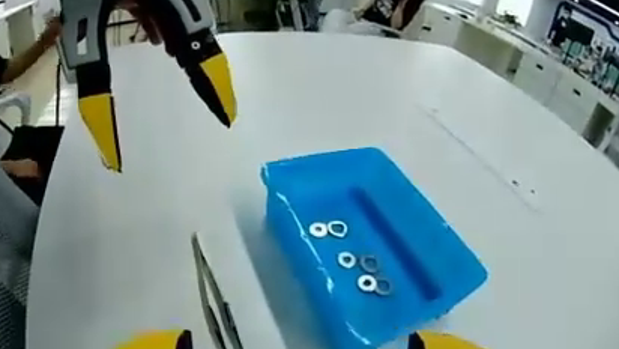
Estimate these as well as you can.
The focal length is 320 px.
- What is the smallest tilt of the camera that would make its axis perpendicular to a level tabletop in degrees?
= 51
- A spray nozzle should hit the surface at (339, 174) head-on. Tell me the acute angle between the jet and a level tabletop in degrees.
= 4
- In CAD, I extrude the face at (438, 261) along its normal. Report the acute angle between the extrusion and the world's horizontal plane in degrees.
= 7
